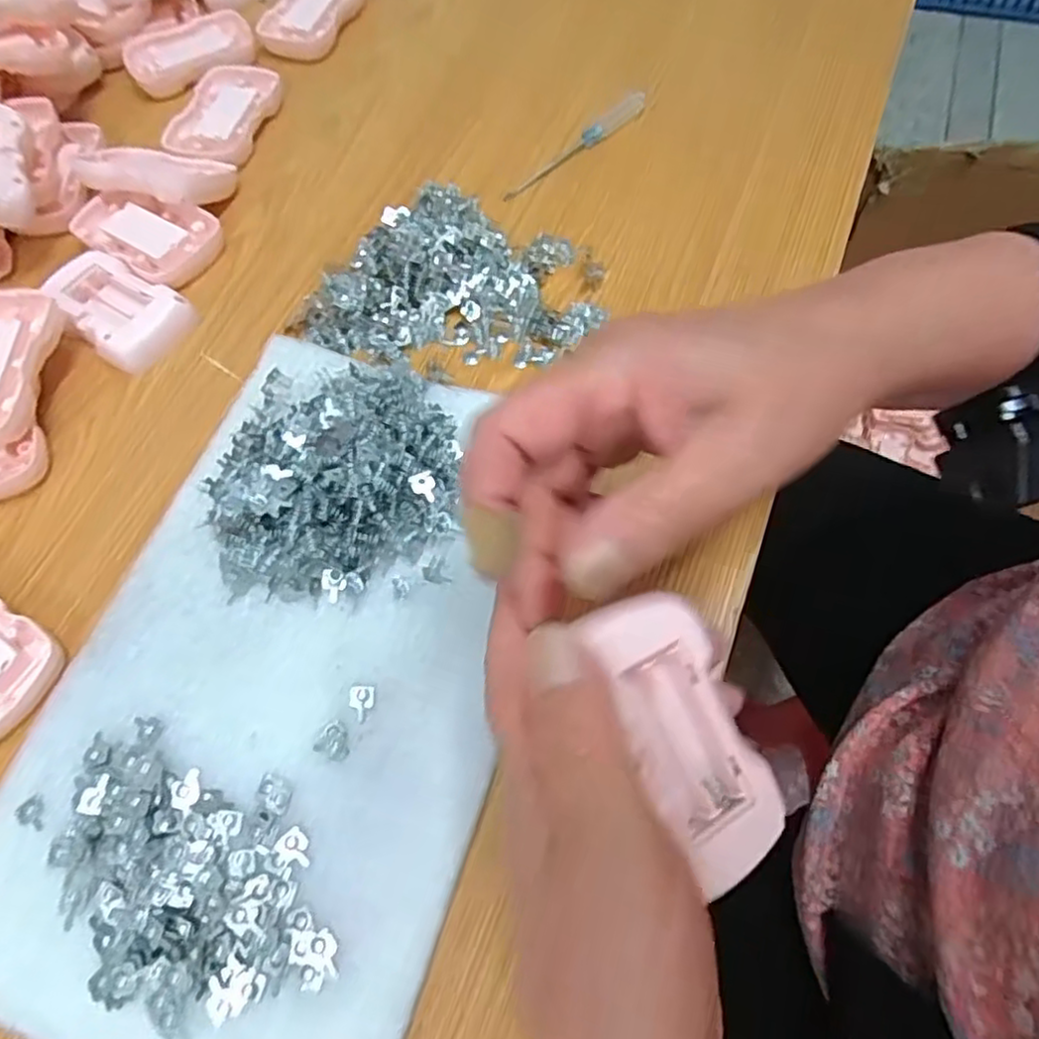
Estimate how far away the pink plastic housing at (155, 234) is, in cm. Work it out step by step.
Edges: (91, 198), (210, 264)
Real size ≈ 8.2 cm
Size in pixels = √((210 - 91)² + (264 - 198)²) = 136 px
Focal length ≈ 680 px
Distance from the camera = focal length × real size / size in pixels = 680 × 8.2 / 136 = 41.0 cm
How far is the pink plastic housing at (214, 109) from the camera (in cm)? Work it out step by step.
Edges: (255, 66), (198, 157)
Real size ≈ 7.3 cm
Size in pixels = √((255 - 198)² + (157 - 66)²) = 107 px
Distance from the camera = focal length × real size / size in pixels = 680 × 7.3 / 107 = 46.4 cm
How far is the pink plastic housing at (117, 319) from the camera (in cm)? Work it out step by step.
Edges: (69, 261), (166, 354)
Real size ≈ 7.7 cm
Size in pixels = √((166 - 69)² + (354 - 261)²) = 134 px
Distance from the camera = focal length × real size / size in pixels = 680 × 7.7 / 134 = 39.1 cm
